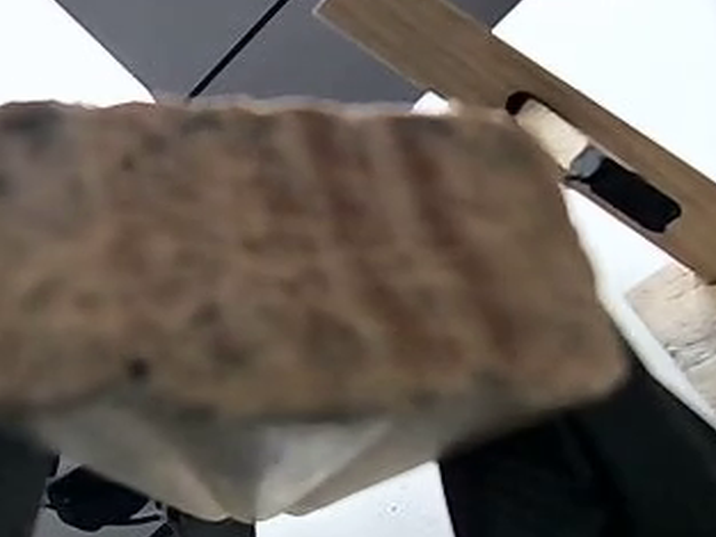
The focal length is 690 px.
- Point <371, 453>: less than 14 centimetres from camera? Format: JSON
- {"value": true}
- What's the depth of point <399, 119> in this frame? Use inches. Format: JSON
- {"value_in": 2.6}
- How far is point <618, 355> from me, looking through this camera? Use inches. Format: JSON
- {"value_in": 2.7}
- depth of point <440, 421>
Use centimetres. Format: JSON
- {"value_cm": 6.8}
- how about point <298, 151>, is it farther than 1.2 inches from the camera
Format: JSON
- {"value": true}
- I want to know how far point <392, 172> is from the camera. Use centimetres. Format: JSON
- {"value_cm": 6.3}
